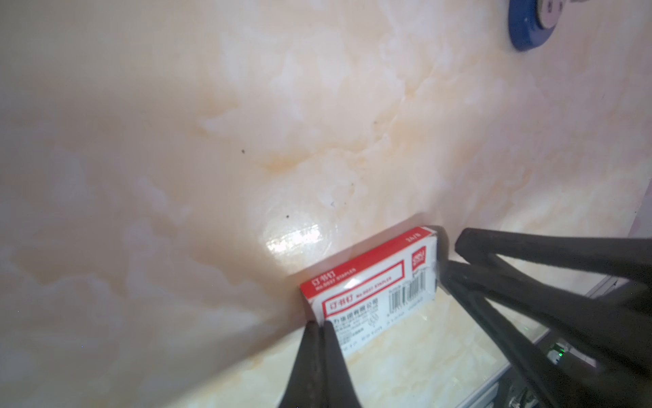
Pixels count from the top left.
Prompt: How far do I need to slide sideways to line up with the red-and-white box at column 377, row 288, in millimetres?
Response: 27 mm to the right

